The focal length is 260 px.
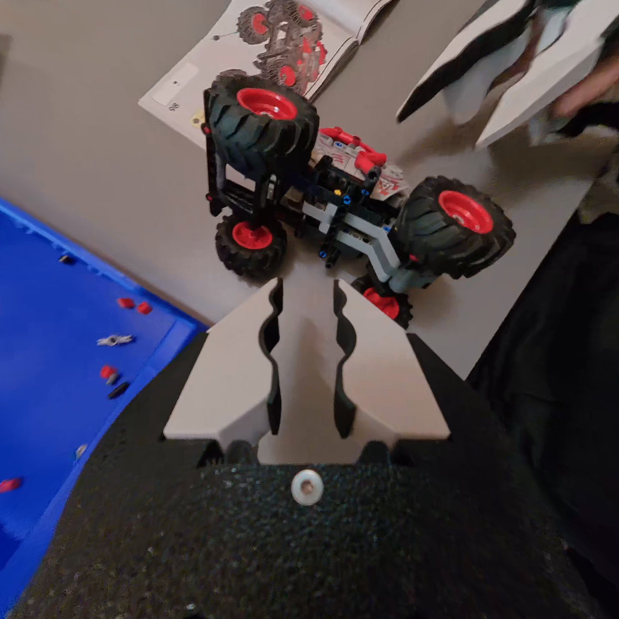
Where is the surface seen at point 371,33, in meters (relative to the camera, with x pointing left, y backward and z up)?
(-0.067, -0.280, 0.297)

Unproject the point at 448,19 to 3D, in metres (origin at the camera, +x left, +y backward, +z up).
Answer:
(-0.155, -0.290, 0.324)

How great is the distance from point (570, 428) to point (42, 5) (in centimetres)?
62.6

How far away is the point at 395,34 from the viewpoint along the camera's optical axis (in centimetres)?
28.2

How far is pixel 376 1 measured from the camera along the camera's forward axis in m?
0.268

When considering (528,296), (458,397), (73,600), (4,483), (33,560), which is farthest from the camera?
(528,296)

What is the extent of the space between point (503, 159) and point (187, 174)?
0.315 metres

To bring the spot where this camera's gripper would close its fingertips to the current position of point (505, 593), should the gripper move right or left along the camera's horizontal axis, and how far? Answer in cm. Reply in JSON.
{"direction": "right", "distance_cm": 2.9}

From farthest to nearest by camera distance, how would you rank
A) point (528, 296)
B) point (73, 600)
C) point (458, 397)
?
point (528, 296), point (458, 397), point (73, 600)

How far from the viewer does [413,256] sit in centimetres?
13.7

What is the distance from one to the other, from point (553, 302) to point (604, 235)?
82 millimetres

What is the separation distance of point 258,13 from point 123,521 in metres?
0.403

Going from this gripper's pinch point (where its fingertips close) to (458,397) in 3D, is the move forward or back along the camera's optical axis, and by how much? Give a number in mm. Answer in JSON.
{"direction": "back", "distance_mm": 80}

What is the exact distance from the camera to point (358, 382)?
0.076 meters

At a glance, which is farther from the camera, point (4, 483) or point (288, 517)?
point (4, 483)

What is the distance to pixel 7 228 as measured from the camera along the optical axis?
219mm

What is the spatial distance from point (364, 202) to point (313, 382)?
0.475ft

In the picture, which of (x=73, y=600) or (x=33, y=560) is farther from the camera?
(x=33, y=560)

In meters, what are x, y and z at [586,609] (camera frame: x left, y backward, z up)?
(-0.043, -0.040, -0.046)

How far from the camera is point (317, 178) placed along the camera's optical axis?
6.51 inches

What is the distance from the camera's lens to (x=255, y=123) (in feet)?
0.388

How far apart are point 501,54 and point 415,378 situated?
0.268m

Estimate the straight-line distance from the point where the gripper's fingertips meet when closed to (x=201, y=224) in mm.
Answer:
142

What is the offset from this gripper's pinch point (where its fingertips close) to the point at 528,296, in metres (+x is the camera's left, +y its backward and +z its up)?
(-0.212, -0.099, -0.002)

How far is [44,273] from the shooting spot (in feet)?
0.706

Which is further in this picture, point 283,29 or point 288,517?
point 283,29

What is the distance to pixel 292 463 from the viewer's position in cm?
20.8
